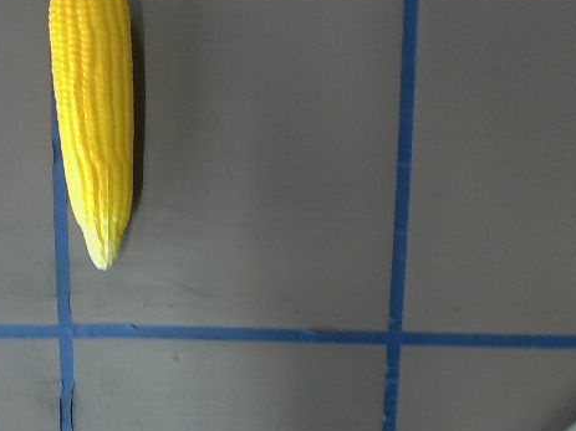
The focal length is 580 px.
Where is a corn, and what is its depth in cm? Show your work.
Pixel: (87, 10)
Opposite edges: (58, 125), (132, 121)
Apparent size = √((132 − 58)² + (125 − 121)²) = 74 px
Real size ≈ 4.7 cm
Distance from the camera = focal length × real size / apparent size = 580 × 4.7 / 74 = 36.8 cm
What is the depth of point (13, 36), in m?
0.399
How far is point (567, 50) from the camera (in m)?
0.383
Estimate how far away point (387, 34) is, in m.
0.387
